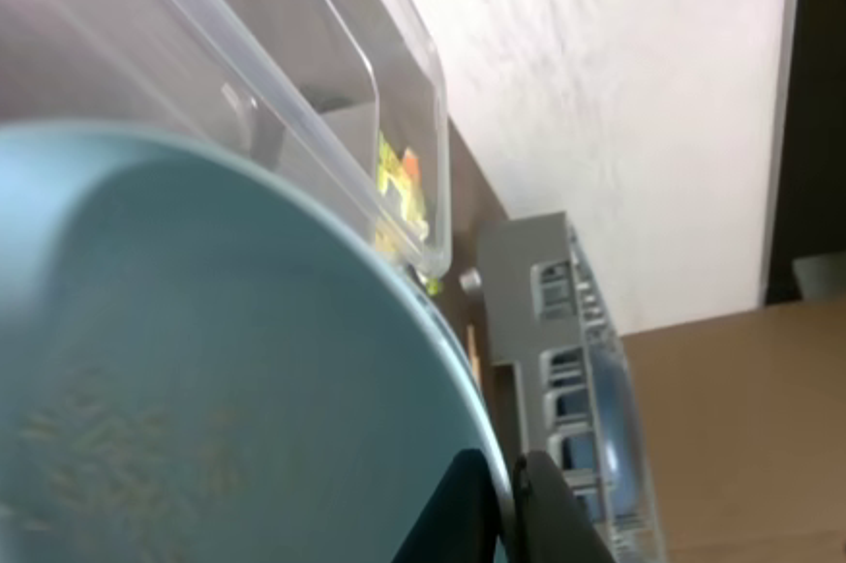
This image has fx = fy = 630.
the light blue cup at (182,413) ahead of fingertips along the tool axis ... 3.9 cm
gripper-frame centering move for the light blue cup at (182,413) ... 7.1 cm to the left / 2.0 cm down
